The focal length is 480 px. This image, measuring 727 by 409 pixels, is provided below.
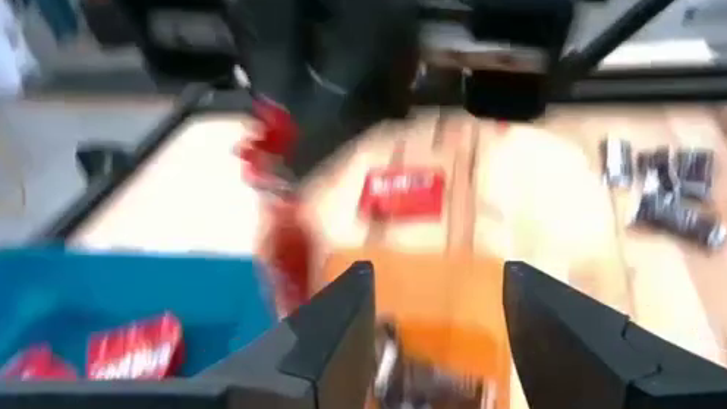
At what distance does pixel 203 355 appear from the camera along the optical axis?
36.9cm

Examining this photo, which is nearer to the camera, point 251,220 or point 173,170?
point 251,220

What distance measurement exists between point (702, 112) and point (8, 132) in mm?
3513

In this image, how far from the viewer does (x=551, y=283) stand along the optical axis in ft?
0.291

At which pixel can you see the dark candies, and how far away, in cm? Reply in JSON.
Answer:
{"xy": [422, 399], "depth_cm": 29.6}

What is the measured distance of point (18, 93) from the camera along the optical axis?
348.6 cm

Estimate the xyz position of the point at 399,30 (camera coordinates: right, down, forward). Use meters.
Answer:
(0.013, -0.063, 0.169)

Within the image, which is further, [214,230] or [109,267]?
[214,230]

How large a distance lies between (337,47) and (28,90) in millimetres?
4141

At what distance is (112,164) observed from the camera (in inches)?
23.13

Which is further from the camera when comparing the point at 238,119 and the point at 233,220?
the point at 238,119

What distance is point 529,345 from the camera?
0.087 m

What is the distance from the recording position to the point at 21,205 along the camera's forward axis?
2.288 metres

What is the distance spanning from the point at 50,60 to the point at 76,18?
1.358 feet

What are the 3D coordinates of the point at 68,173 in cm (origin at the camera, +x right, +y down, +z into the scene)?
(-146.6, -15.4, 245.7)

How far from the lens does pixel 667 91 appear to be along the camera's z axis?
1.735ft

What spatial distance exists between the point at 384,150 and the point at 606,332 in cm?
49.2

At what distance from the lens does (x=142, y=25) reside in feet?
0.674
